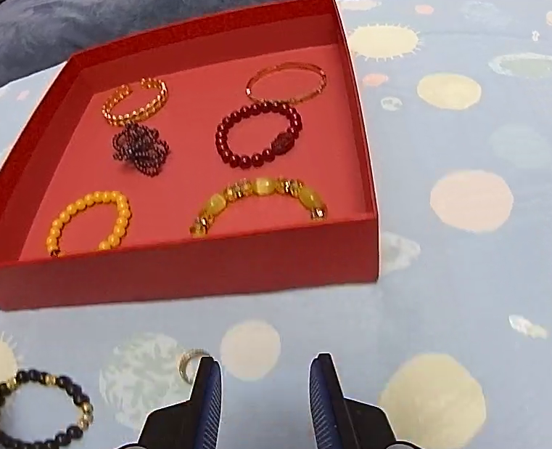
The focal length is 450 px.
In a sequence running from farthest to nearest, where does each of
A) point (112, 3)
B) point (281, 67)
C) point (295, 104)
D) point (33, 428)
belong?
1. point (112, 3)
2. point (281, 67)
3. point (295, 104)
4. point (33, 428)

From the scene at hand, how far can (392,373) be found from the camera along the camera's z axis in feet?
0.608

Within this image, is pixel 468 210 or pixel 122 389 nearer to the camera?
pixel 122 389

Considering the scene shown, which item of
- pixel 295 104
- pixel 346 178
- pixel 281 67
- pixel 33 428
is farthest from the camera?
pixel 281 67

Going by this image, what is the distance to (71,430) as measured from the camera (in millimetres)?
190

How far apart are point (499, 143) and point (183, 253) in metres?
0.204

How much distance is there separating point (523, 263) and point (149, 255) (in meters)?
0.183

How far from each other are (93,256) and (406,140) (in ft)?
0.644

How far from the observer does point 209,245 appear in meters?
0.192

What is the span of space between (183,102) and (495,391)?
304mm

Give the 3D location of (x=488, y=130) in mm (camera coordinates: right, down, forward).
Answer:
(139, -63, 267)

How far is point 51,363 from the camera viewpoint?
22.3 centimetres

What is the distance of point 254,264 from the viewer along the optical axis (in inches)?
8.00

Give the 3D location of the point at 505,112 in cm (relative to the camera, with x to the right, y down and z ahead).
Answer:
(15.8, -7.9, 27.5)

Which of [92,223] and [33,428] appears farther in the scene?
[92,223]

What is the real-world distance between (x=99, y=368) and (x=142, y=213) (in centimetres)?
10.5

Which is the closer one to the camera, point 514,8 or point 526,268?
point 526,268

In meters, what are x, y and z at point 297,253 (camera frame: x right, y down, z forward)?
(0.009, 0.013, 0.197)

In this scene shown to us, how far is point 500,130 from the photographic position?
0.871 ft

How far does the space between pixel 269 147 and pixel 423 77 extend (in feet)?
0.437

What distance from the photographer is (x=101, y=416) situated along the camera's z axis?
0.198 metres

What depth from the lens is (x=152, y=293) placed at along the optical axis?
228 millimetres

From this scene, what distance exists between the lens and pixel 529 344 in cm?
17.8
